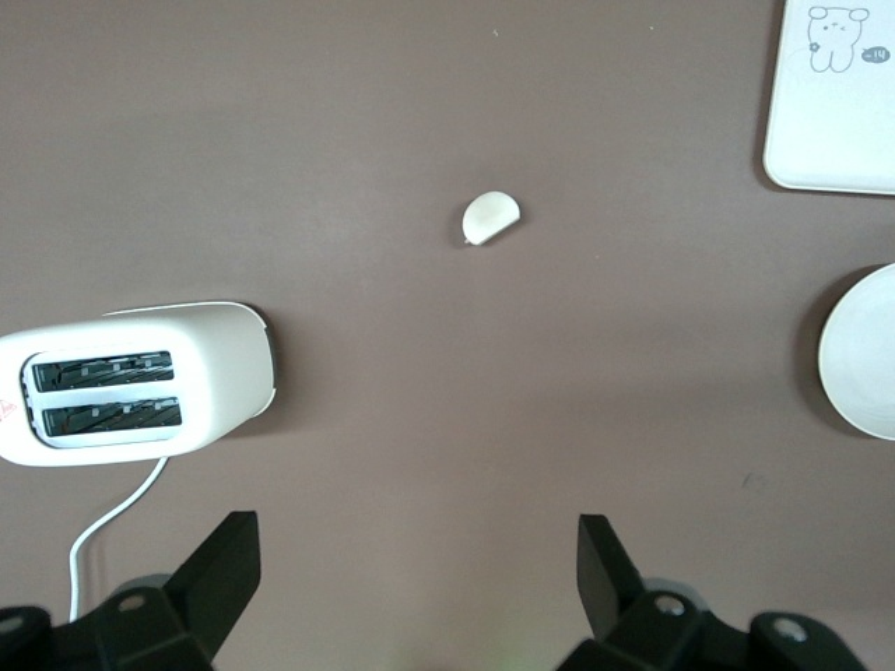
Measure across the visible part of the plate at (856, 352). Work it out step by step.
Real size ≈ 15.6 cm
Edge pixels: (856, 284), (856, 427)
Size in pixels = 427 − 284 = 143 px
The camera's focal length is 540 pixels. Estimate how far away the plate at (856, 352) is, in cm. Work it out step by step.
Distance from the camera = focal length × real size ÷ size in pixels = 540 × 15.6 ÷ 143 = 58.9 cm
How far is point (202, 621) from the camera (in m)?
0.118
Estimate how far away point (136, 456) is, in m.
0.486
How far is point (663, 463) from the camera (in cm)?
62.6
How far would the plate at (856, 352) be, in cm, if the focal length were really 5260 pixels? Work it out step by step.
Distance from the camera = focal length × real size ÷ size in pixels = 5260 × 15.6 ÷ 143 = 573.8 cm
